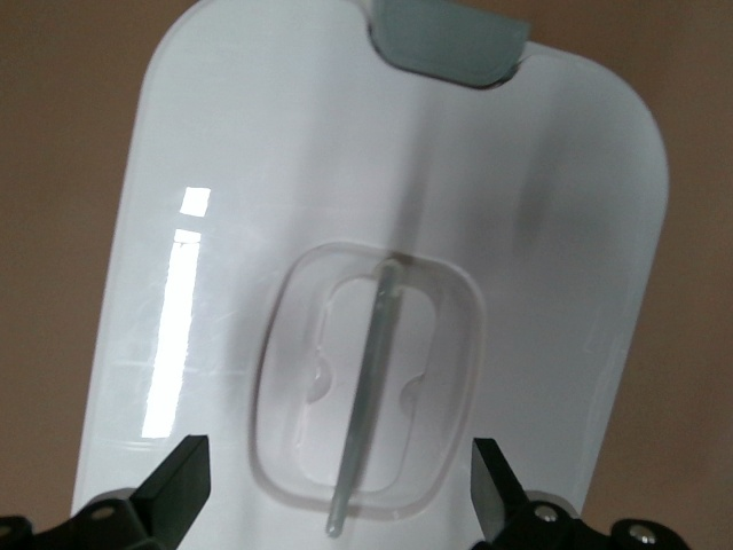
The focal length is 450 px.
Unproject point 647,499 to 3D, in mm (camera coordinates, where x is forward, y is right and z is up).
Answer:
(365, 230, -182)

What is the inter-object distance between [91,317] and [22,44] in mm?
190

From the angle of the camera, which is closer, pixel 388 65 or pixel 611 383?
pixel 388 65

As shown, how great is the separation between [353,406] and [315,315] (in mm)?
55

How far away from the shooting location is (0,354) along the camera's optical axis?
32.4 cm

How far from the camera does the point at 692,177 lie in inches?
13.02

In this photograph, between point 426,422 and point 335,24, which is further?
point 426,422

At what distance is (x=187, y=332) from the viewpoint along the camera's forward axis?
9.10 inches

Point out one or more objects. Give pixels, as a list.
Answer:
- clear handle (367, 402)

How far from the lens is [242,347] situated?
0.239 meters

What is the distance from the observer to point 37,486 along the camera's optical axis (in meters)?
0.338

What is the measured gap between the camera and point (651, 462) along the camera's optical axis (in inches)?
14.17

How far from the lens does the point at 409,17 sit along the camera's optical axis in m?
0.230

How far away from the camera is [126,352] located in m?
0.229

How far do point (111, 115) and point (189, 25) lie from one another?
13.7 centimetres

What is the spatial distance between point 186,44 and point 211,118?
3.6cm

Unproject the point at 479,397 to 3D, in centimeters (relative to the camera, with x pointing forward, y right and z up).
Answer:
(25.2, 6.2, -6.6)

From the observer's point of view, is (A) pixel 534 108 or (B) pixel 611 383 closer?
(A) pixel 534 108
